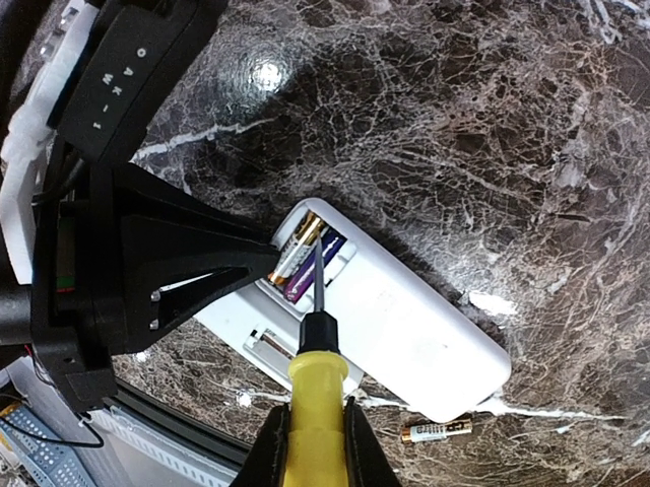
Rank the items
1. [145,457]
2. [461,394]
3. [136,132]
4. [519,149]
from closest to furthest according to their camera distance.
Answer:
[136,132] < [519,149] < [461,394] < [145,457]

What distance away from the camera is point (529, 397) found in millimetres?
160

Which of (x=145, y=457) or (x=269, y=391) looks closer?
(x=269, y=391)

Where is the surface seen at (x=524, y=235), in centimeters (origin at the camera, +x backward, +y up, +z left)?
(-13.6, 0.4, -9.3)

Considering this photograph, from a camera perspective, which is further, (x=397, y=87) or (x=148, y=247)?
(x=397, y=87)

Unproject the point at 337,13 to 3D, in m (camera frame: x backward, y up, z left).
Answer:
(-0.129, 0.101, -0.010)

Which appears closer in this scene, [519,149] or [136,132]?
[136,132]

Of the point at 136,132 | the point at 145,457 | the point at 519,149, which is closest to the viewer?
the point at 136,132

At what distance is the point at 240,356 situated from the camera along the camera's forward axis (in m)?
0.214

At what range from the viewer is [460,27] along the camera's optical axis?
4.58 inches

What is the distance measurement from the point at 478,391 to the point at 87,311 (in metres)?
0.164

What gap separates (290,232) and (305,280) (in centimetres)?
2.4

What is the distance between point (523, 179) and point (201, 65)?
0.163 meters

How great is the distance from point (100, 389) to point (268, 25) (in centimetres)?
16.5

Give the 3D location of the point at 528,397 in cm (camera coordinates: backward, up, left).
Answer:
(-16.0, -8.7, -12.2)

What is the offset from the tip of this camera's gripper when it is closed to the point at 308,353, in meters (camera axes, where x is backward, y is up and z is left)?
(-0.006, 0.020, 0.003)

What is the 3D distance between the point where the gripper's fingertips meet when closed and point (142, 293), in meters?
0.069

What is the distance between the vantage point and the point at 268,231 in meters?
0.176

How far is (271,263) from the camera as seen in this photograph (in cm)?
15.8

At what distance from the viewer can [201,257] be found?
12.0 centimetres

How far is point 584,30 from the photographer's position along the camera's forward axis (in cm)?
9.7

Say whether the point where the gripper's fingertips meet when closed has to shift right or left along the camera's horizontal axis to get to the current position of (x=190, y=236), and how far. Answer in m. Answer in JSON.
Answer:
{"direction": "left", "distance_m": 0.045}

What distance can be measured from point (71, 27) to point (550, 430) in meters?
0.277

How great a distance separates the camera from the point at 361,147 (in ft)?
0.484

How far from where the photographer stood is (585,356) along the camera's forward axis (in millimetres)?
142

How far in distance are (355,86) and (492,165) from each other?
0.067m

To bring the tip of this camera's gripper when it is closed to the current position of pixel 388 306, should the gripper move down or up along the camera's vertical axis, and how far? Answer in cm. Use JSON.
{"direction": "up", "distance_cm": 2.4}
